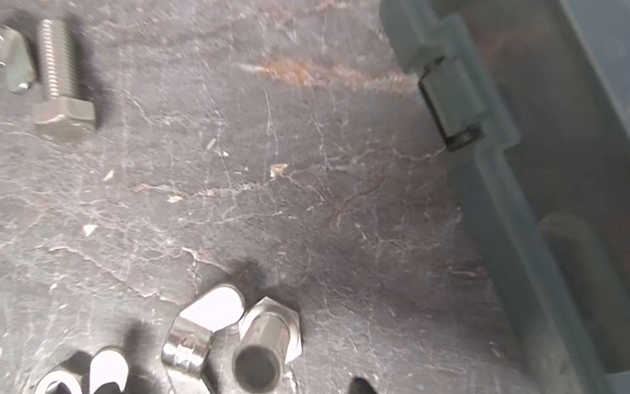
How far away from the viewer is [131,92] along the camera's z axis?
0.584ft

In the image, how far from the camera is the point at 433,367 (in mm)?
173

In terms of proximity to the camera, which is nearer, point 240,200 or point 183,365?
point 183,365

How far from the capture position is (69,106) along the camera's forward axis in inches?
6.15

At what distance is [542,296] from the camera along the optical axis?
13.0 centimetres

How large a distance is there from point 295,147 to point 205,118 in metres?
0.042

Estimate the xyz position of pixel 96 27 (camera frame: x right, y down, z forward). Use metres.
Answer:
(-0.104, -0.076, 0.180)

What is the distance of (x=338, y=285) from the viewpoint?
17.4cm

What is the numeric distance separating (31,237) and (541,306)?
197 mm

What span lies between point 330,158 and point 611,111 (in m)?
0.101

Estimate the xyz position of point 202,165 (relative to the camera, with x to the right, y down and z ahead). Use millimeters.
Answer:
(-50, -13, 176)

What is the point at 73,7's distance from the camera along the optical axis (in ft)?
0.592

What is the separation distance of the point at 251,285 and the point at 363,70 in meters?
0.096

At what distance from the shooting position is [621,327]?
6.79 inches

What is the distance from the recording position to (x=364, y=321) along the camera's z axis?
0.568ft

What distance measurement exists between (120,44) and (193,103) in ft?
0.151

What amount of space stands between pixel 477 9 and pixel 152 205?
0.506ft

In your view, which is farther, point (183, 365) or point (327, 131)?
point (327, 131)

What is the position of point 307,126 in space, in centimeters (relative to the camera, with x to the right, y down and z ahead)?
(-0.4, -2.8, 17.8)

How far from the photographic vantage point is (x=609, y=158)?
0.175 m
